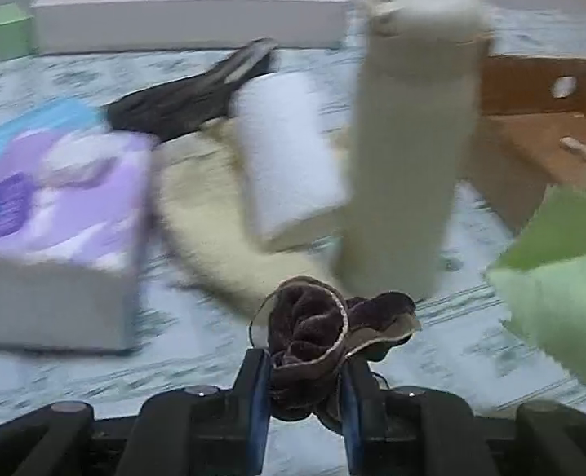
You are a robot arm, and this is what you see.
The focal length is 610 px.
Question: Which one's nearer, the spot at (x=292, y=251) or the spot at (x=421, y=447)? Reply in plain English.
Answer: The spot at (x=421, y=447), it seems.

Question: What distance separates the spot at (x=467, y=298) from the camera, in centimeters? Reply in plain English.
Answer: Approximately 37.1 cm.

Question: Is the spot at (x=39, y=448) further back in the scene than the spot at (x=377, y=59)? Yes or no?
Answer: no

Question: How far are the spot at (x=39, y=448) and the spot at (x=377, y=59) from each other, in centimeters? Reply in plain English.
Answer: Close to 25.4 cm.

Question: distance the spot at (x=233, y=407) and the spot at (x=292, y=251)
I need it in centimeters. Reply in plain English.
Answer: Roughly 25.0 cm in a straight line.

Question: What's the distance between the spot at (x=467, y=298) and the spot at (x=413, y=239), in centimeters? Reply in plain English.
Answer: Around 6.5 cm, point to point.

